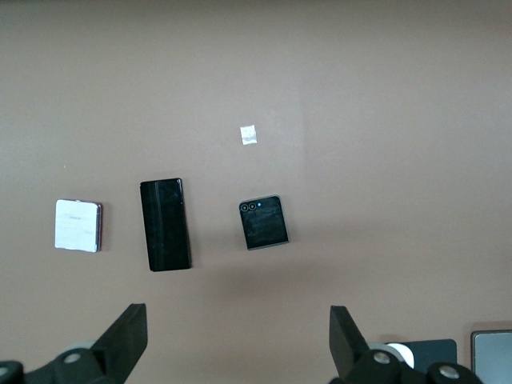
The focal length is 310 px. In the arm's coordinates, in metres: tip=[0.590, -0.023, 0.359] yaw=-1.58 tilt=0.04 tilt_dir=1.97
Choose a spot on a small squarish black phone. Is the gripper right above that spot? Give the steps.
Small squarish black phone: pixel (262, 216)
Going straight down, the gripper lands at: (260, 210)
Gap right in the image ≈ 0.002 m
Gap up in the image ≈ -0.009 m
Image right, in the arm's axes = (cos(yaw), sin(yaw)) = (cos(-1.58), sin(-1.58)) = (-0.009, -1.000)
Image up, in the arm's axes = (-sin(yaw), cos(yaw)) = (1.000, -0.009)
Move = gap right · image right + gap up · image up = 0.002 · (-0.009, -1.000) + (-0.009) · (1.000, -0.009) = (-0.009, -0.002) m
Goal = tip + move = (0.590, -0.023) + (-0.009, -0.002) = (0.581, -0.025) m
Distance to move = √((-0.009)² + (-0.002)²) = 0.009 m
Lined up (within 0.02 m)? 0.009 < 0.02, so yes
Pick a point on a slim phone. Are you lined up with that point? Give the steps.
Slim phone: pixel (168, 243)
Going straight down, the gripper lands at: (260, 210)
Gap right in the image ≈ -0.158 m
Gap up in the image ≈ -0.053 m
Image right, in the arm's axes = (cos(yaw), sin(yaw)) = (cos(-1.58), sin(-1.58)) = (-0.009, -1.000)
Image up, in the arm's axes = (-sin(yaw), cos(yaw)) = (1.000, -0.009)
Move = gap right · image right + gap up · image up = -0.158 · (-0.009, -1.000) + (-0.053) · (1.000, -0.009) = (-0.052, 0.158) m
Goal = tip + move = (0.590, -0.023) + (-0.052, 0.158) = (0.538, 0.135) m
Distance to move = √((-0.052)² + 0.158²) = 0.166 m
Lined up (within 0.02 m)? 0.166 ≥ 0.02, so no
